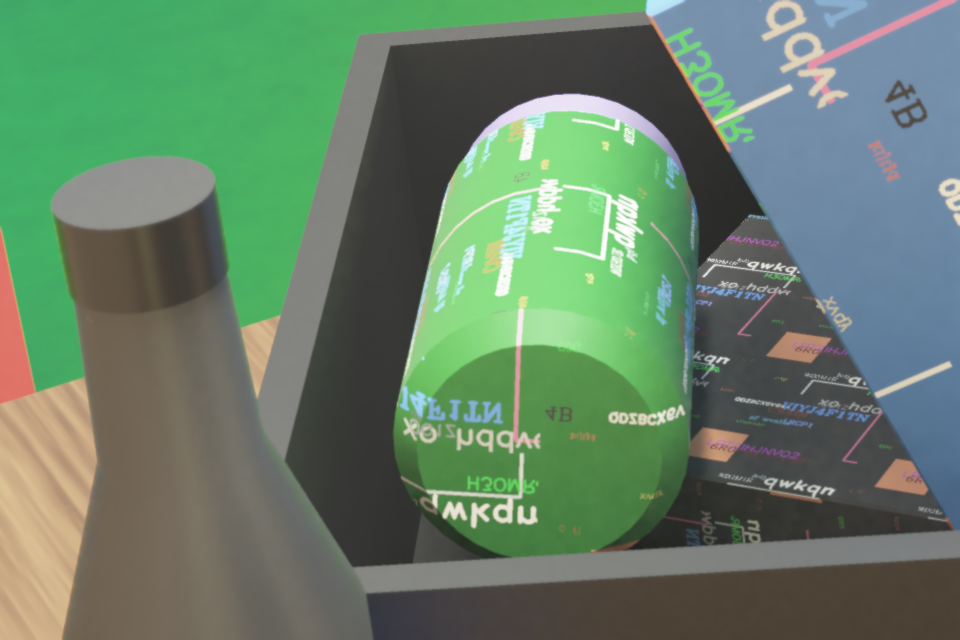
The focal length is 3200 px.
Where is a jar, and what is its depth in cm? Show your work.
Position in the image: (554, 337)
Opposite edges: (416, 321), (694, 333)
Size in the image = sqrt((694 - 416)^2 + (333 - 321)^2) = 278 px
Actual size: about 6.7 cm
Distance = focal length * actual size / size in the image = 3200 * 6.7 / 278 = 77.1 cm
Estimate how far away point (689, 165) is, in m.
0.928
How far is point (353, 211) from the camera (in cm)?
83.1
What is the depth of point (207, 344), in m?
0.582
